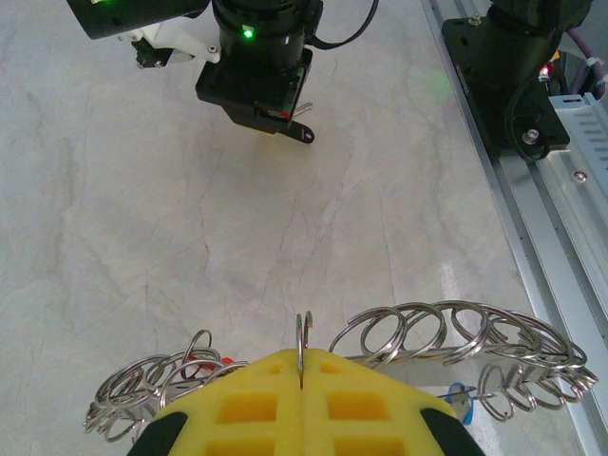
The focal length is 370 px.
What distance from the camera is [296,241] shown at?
29.6 centimetres

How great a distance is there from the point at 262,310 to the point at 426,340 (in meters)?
0.115

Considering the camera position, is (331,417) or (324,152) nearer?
(331,417)

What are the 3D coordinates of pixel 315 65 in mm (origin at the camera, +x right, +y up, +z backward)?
(19, 179, -406)

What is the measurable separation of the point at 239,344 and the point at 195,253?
8.3cm

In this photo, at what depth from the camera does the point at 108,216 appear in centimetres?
32.0

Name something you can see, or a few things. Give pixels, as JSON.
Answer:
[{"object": "keyring", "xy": [304, 332]}, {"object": "red-headed key", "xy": [201, 365]}]

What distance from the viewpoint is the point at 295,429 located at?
0.191 ft

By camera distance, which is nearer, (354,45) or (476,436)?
(476,436)

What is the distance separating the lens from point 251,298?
274mm

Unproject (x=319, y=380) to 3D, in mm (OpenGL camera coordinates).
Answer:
(4, -30, -73)

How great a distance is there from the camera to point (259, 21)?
21.5cm

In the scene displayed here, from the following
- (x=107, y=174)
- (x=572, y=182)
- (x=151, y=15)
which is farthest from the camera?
(x=107, y=174)

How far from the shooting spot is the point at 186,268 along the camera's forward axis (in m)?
0.290

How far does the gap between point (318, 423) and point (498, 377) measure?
0.086m

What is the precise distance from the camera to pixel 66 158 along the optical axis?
358mm

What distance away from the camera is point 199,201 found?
32.2 centimetres

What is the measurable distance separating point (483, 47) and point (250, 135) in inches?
9.07
